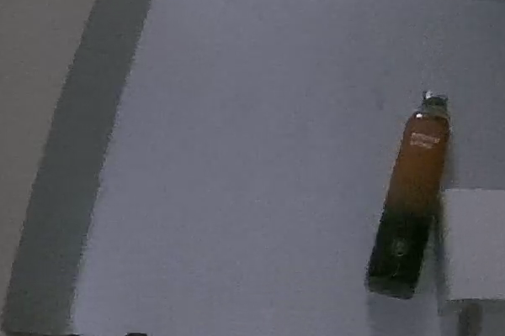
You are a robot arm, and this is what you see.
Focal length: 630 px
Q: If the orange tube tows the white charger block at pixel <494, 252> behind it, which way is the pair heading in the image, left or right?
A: Left.
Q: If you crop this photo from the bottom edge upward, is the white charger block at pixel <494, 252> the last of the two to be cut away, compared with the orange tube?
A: No.
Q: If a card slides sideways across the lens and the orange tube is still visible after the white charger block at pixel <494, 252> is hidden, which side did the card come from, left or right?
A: Right.
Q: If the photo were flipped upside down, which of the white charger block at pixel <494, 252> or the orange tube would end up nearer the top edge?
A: The white charger block.
